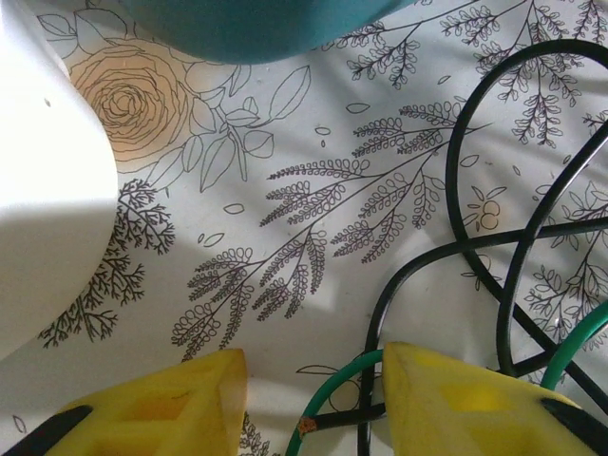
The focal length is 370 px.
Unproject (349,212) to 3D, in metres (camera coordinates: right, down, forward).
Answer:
(0.012, -0.005, 0.105)

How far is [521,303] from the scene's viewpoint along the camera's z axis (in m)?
0.102

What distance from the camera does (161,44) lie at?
113mm

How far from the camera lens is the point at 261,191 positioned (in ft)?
0.344

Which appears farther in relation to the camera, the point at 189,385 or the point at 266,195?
the point at 266,195

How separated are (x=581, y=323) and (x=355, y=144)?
0.074 meters

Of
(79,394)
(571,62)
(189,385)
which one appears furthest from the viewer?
(571,62)

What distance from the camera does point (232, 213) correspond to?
10.3 cm

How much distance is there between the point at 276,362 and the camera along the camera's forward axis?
0.316 feet

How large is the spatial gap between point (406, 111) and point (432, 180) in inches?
0.90

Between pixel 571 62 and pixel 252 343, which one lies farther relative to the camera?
pixel 571 62

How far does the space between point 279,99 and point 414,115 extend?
41 millimetres

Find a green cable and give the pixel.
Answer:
(336, 378)

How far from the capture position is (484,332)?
10.0cm

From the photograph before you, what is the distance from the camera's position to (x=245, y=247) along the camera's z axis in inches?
4.00

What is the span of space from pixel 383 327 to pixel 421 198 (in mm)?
38

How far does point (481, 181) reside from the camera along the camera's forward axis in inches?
4.27

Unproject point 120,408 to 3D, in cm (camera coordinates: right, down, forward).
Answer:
(-3.3, 3.1, 6.4)
